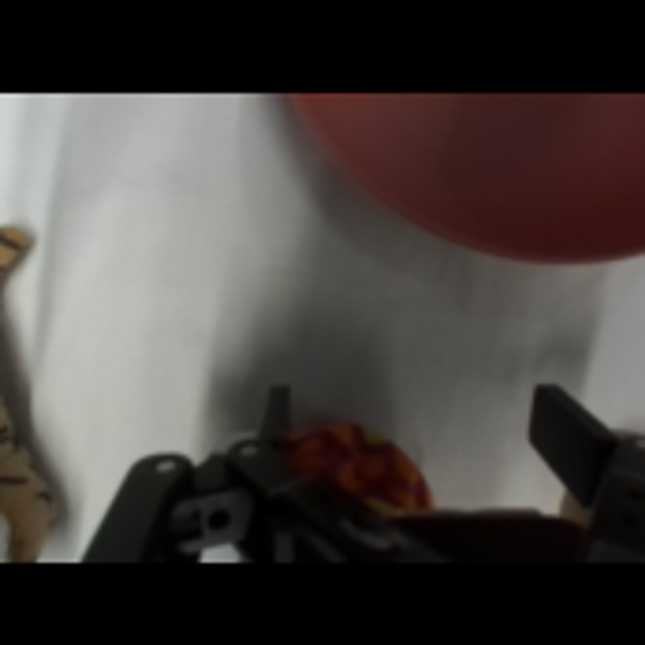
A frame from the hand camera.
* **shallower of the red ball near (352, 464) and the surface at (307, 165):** red ball near (352, 464)
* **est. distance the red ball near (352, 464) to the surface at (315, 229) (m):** 0.091
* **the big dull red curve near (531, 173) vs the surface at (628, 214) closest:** surface at (628, 214)
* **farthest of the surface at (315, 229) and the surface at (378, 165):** surface at (315, 229)
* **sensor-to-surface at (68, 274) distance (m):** 0.181
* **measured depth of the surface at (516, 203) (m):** 0.166
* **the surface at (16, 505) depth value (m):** 0.163
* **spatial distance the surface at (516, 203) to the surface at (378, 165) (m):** 0.056
